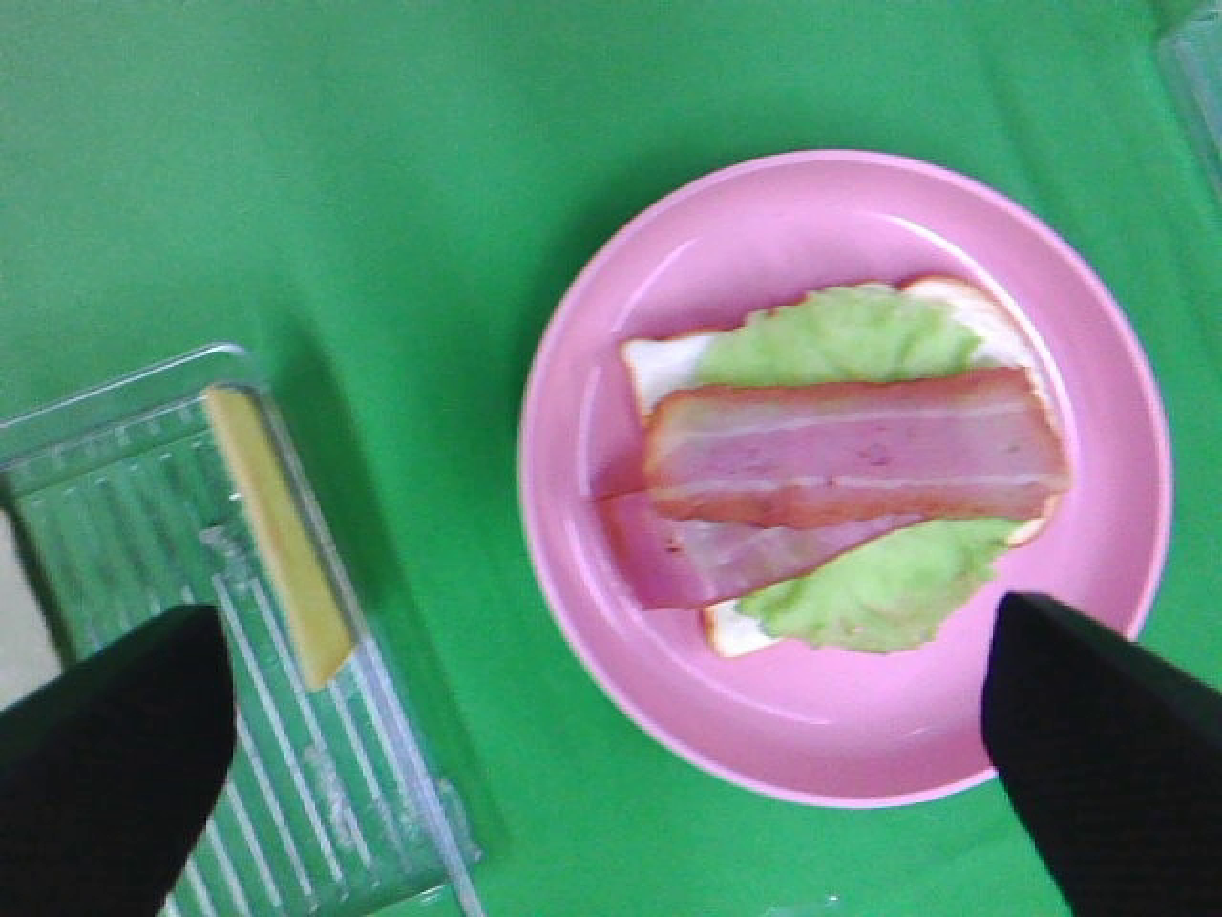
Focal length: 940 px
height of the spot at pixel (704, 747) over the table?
3.1 centimeters
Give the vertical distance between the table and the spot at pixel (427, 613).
0.0 centimeters
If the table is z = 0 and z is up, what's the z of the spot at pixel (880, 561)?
2.9 centimeters
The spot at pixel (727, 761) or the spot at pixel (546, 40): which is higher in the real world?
The spot at pixel (727, 761)
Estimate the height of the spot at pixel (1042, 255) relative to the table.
2.8 centimeters
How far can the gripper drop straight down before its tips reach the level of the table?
20.6 centimeters
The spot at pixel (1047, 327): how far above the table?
1.6 centimeters
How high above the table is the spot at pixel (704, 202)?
2.6 centimeters
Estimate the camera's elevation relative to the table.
32.6 centimeters
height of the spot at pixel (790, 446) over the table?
3.4 centimeters
